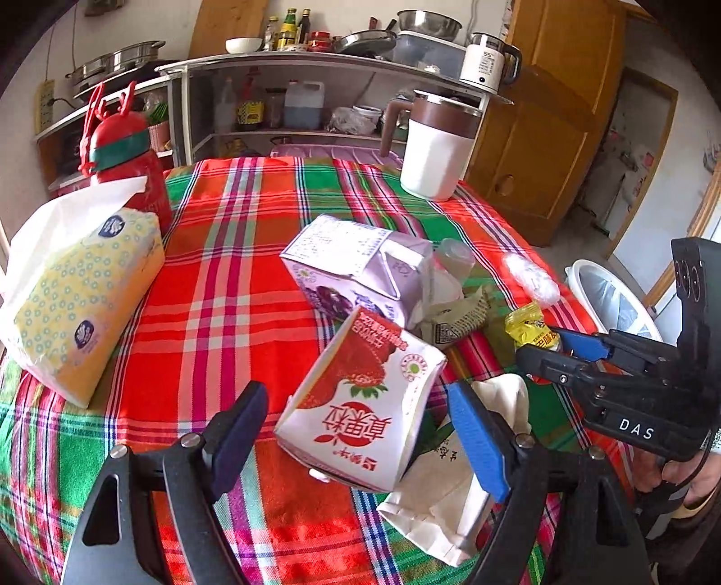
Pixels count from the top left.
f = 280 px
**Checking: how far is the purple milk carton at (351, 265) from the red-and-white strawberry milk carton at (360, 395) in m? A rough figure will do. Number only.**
0.06

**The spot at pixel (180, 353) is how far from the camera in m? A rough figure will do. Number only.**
0.14

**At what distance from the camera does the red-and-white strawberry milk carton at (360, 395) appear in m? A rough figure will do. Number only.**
0.11

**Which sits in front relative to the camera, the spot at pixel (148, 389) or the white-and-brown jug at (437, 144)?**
spot at pixel (148, 389)

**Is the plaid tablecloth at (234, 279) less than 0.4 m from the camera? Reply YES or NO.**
YES.

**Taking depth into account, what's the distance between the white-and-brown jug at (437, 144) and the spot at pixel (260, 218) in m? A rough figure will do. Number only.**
0.21

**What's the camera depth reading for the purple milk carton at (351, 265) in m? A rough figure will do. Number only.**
0.12

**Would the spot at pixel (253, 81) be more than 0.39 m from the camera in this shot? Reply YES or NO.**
YES.

